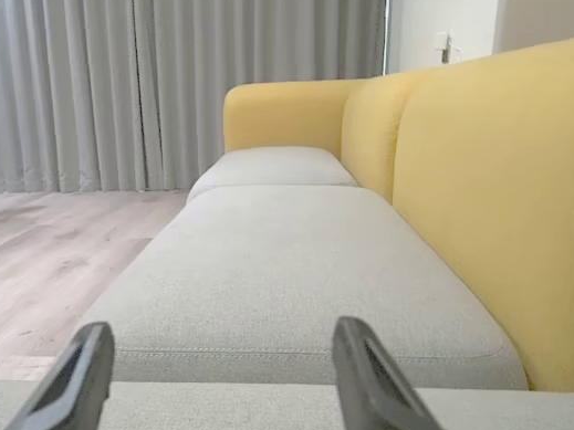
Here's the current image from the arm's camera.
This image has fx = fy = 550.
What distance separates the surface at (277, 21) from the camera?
11.7 feet.
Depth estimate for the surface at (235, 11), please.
11.7 feet.
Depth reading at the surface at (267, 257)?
2.8 feet.
